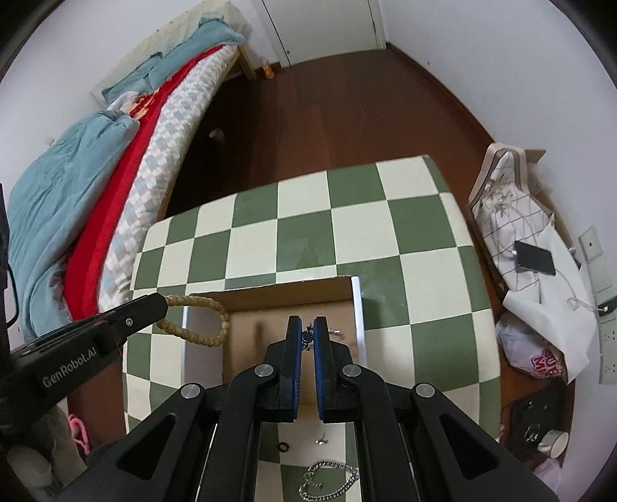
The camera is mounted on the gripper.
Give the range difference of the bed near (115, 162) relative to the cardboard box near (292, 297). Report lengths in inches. 11.1 in.
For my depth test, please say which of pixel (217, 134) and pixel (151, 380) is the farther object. Pixel (217, 134).
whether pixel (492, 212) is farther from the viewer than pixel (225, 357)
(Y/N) Y.
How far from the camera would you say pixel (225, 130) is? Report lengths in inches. 50.7 in.
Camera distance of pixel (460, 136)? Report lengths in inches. 32.6 in.
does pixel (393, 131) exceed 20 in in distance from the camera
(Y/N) Y.
